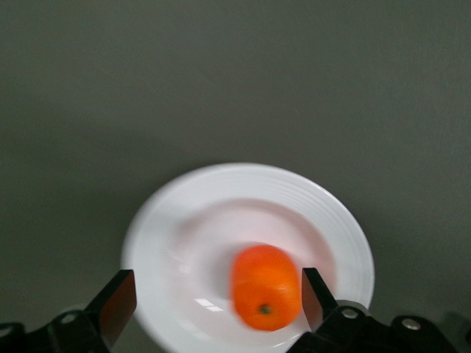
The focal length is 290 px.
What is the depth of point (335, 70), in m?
0.230
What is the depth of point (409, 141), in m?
0.241
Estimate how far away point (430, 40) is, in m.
0.219
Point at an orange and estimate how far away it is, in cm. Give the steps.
Pixel: (266, 283)
Opposite edges: (263, 245), (267, 330)
Size in pixels = √((267 - 263)² + (330 - 245)²) = 85 px
Actual size ≈ 6.9 cm
Distance from the camera = focal length · actual size / size in pixels = 290 · 6.9 / 85 = 23.5 cm
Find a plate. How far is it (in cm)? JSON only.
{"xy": [218, 209], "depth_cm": 25.2}
